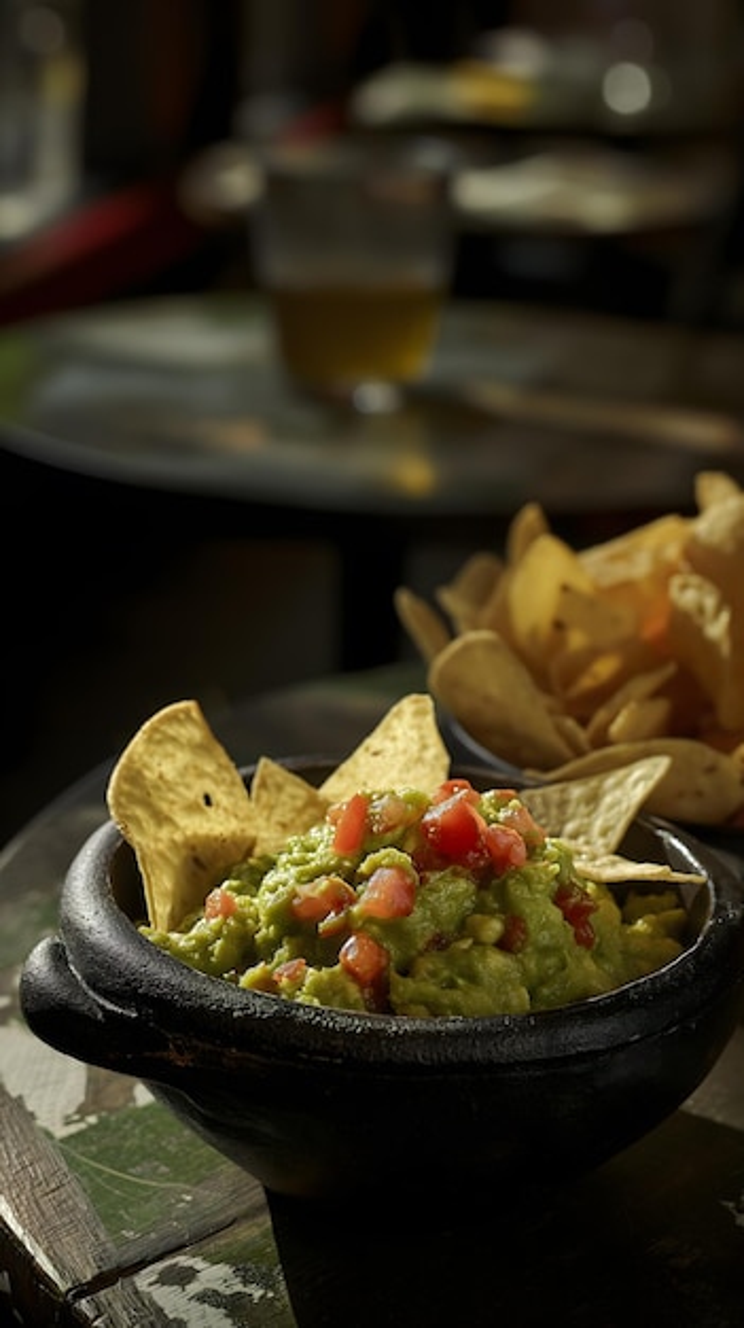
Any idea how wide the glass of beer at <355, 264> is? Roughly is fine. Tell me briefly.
Best guess: 9cm.

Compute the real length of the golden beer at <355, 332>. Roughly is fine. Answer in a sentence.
It's about 7cm long.

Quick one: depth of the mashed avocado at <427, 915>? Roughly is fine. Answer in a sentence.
I'd estimate 71cm.

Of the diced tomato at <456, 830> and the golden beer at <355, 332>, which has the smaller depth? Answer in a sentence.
The closer one is the diced tomato.

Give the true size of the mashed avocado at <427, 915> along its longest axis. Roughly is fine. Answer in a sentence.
I'd put the mashed avocado at <427, 915> at 13cm.

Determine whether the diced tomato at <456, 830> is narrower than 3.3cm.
Yes

